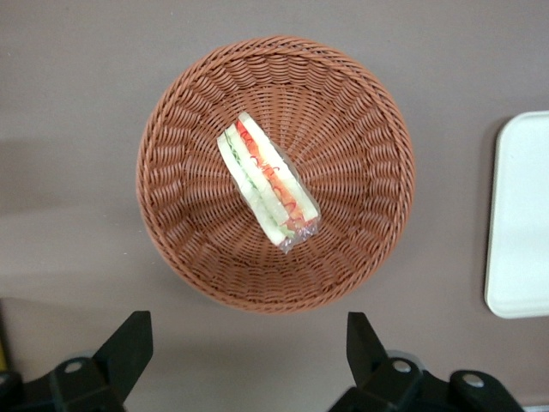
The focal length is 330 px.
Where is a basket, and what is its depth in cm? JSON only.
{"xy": [365, 112], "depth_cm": 35.4}
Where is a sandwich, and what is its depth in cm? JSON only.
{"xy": [268, 182], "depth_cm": 30.1}
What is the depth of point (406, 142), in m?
0.340
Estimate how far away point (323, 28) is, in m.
0.370
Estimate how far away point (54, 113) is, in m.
0.379
